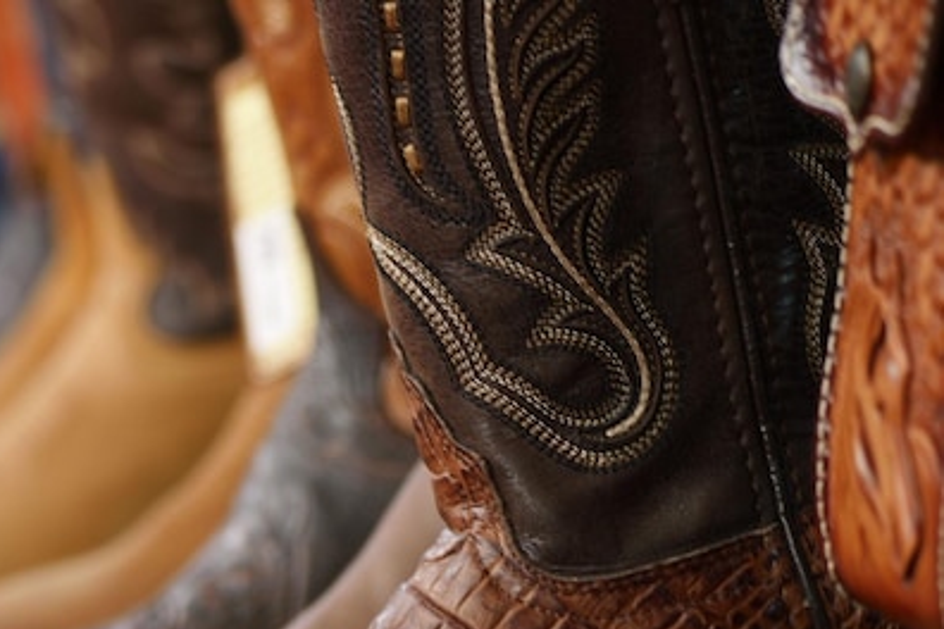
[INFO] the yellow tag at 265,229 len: 10.8 centimetres
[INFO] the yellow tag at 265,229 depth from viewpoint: 111.3 centimetres
